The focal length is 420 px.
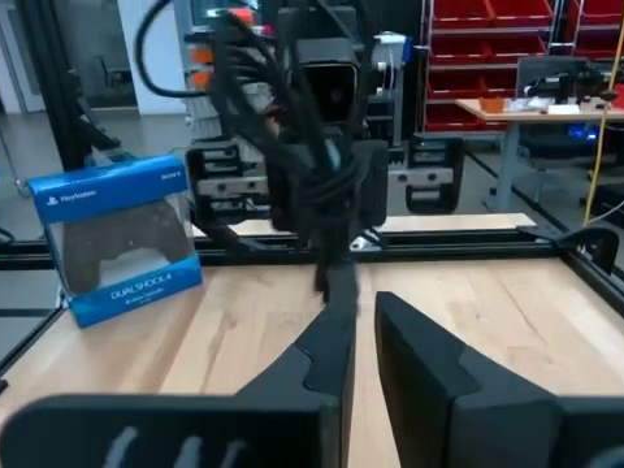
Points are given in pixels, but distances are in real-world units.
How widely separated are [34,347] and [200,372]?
21.8cm

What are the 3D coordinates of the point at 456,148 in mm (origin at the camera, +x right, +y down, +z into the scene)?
(100, -59, 287)

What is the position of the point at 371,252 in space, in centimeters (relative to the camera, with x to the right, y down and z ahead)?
(9.1, 2.9, 64.5)

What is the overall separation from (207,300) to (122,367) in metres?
0.141

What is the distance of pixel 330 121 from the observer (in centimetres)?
28.7

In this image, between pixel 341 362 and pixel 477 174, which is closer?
pixel 341 362

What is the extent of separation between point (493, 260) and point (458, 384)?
62.9 cm

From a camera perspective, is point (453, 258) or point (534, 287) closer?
point (534, 287)

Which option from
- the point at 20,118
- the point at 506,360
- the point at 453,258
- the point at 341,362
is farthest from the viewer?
the point at 20,118

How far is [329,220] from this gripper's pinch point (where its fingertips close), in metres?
0.104

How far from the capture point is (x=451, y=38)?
11.788ft

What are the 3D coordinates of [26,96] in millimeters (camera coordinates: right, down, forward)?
(-3597, -1730, 5315)

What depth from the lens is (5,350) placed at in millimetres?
1778

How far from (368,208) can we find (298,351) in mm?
207

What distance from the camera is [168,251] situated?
1.892 feet

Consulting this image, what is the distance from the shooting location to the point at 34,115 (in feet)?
18.313

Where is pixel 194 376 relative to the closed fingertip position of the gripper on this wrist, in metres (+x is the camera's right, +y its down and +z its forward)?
(-0.137, 0.131, 0.334)

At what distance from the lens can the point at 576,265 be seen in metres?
0.592

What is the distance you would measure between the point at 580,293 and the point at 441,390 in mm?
594

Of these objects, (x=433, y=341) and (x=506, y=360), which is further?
(x=506, y=360)

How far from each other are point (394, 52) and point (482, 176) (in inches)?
51.16

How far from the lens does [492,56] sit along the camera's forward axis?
357.7 cm

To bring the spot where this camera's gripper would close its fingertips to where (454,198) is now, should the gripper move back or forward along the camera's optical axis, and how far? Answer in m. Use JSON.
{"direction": "forward", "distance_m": 0.187}

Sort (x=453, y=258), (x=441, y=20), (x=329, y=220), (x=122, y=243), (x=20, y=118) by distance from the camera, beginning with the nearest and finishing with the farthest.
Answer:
(x=329, y=220), (x=122, y=243), (x=453, y=258), (x=441, y=20), (x=20, y=118)

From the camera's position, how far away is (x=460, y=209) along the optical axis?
2.891 meters

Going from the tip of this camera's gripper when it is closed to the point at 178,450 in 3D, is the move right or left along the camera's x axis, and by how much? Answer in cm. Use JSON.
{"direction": "left", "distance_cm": 2.4}

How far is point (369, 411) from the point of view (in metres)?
0.388
